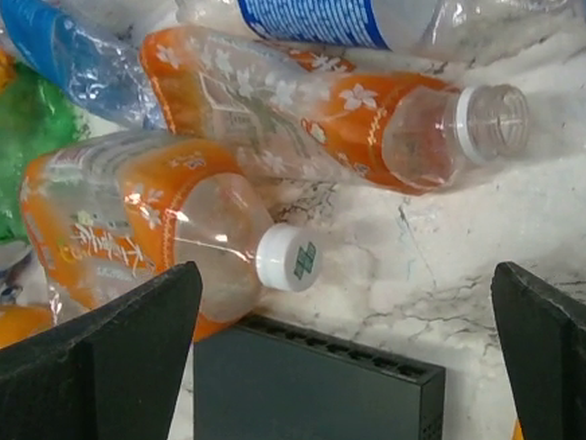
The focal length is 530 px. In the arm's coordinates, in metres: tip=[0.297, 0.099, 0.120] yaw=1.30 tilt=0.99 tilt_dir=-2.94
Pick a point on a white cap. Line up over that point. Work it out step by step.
White cap: at (289, 259)
Spot straight below the gripper: (492, 241)
Gap right in the image ≈ -0.073 m
Gap up in the image ≈ -0.006 m
Image right, in the arm's axes = (cos(yaw), sin(yaw)) = (cos(1.30), sin(1.30)) = (0.267, 0.964)
Image up, in the arm's axes = (-sin(yaw), cos(yaw)) = (-0.964, 0.267)
Move = gap right · image right + gap up · image up = -0.073 · (0.267, 0.964) + (-0.006) · (-0.964, 0.267) = (-0.014, -0.072) m
New position = tip + move = (0.297, 0.099) + (-0.014, -0.072) = (0.283, 0.027) m
Distance to move = √((-0.014)² + (-0.072)²) = 0.073 m
Lined up already (within 0.02 m)? 0.073 ≥ 0.02, so no
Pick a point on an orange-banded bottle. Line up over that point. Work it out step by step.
Orange-banded bottle: at (296, 113)
Spot straight below the gripper: (492, 241)
Gap right in the image ≈ -0.056 m
Gap up in the image ≈ 0.056 m
Image right, in the arm's axes = (cos(yaw), sin(yaw)) = (cos(1.30), sin(1.30)) = (0.267, 0.964)
Image up, in the arm's axes = (-sin(yaw), cos(yaw)) = (-0.964, 0.267)
Move = gap right · image right + gap up · image up = -0.056 · (0.267, 0.964) + 0.056 · (-0.964, 0.267) = (-0.069, -0.039) m
New position = tip + move = (0.297, 0.099) + (-0.069, -0.039) = (0.228, 0.060) m
Distance to move = √((-0.069)² + (-0.039)²) = 0.079 m
Lined up already (within 0.02 m)? 0.079 ≥ 0.02, so no
